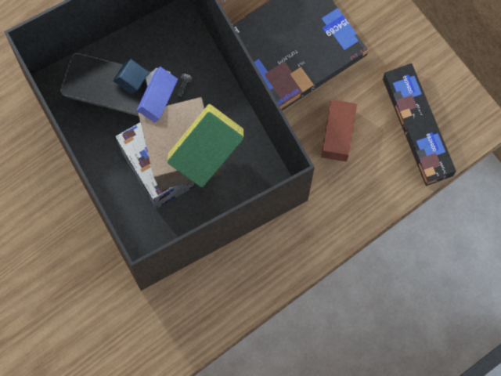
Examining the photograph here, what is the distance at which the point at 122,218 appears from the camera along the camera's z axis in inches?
94.46

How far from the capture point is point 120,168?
2418mm

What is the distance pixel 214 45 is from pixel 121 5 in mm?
176

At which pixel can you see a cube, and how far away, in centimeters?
(131,76), 232.7 centimeters

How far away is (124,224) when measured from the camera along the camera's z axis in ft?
7.865

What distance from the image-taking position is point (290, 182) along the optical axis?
2.208 meters

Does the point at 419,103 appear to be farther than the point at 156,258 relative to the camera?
Yes

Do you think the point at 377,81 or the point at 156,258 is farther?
the point at 377,81

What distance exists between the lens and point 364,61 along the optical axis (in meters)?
2.464

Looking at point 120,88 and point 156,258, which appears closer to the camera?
point 156,258

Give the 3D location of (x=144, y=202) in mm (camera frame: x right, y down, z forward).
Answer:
(-168, 23, 2406)

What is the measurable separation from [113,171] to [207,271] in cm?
22.0

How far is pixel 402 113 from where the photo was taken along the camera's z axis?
2407 millimetres

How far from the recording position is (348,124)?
2393mm

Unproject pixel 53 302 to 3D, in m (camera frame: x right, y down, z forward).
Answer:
(-0.307, 0.179, 2.371)

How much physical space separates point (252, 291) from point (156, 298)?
5.89 inches

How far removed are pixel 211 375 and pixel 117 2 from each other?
107.3cm

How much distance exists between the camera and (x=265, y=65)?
243.1 centimetres
